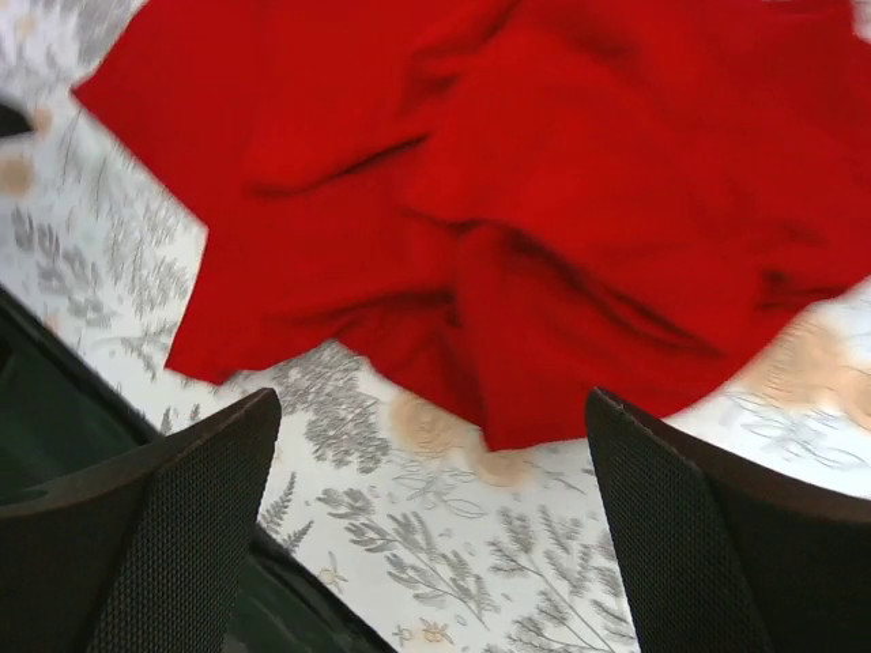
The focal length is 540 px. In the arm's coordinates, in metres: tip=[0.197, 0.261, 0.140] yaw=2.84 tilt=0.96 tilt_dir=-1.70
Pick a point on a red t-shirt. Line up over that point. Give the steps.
Red t-shirt: pixel (517, 191)
Going straight down, the gripper lands at: (482, 390)
Offset right in the image: about 0.018 m
Offset up in the image: about 0.083 m
Image right, in the arm's axes = (cos(yaw), sin(yaw)) = (cos(2.84), sin(2.84)) = (-0.955, 0.297)
Image up, in the arm's axes = (-sin(yaw), cos(yaw)) = (-0.297, -0.955)
Move = offset right * image right + offset up * image up = 0.018 * (-0.955, 0.297) + 0.083 * (-0.297, -0.955) = (-0.042, -0.074) m
Target = tip + move = (0.197, 0.261) + (-0.042, -0.074) = (0.155, 0.187) m
Distance to move = sqrt((-0.042)^2 + (-0.074)^2) = 0.085 m
Lined up before moving (within 0.02 m)? 0.085 >= 0.02, so no
